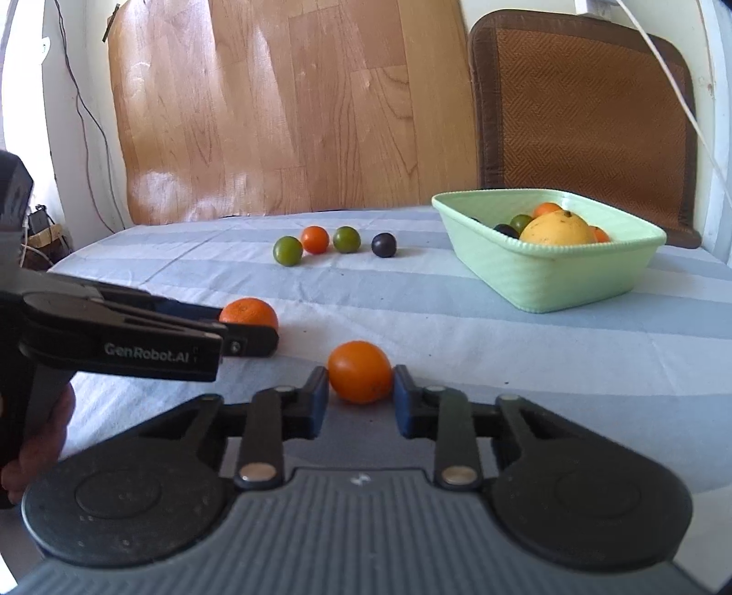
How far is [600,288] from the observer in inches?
7.91

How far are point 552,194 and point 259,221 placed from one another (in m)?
0.427

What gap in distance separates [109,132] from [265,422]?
913 mm

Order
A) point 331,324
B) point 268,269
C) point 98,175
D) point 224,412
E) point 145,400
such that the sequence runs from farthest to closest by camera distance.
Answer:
1. point 98,175
2. point 268,269
3. point 331,324
4. point 145,400
5. point 224,412

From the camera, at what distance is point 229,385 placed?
0.603 feet

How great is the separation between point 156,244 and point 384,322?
0.438 m

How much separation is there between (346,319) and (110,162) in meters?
0.831

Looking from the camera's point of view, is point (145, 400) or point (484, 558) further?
point (145, 400)

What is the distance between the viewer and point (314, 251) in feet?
1.128

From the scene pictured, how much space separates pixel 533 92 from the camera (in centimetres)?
35.9

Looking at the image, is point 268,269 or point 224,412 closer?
point 224,412

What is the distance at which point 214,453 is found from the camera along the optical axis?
7.1 cm

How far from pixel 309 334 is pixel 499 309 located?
130 millimetres

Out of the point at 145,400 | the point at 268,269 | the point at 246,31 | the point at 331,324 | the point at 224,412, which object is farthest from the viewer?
the point at 246,31

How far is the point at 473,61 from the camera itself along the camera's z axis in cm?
36.2

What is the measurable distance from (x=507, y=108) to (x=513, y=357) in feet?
1.228

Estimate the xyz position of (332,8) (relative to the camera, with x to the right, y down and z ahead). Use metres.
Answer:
(-0.037, -0.436, 0.387)

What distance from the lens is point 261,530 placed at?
4.2cm

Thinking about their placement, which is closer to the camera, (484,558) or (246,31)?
(484,558)

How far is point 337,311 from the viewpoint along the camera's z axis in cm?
24.3

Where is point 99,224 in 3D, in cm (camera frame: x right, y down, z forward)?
(-67.5, -18.2, 69.6)

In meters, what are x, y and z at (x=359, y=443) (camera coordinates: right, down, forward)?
(0.001, 0.067, 0.143)

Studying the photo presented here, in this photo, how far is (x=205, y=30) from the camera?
442 mm
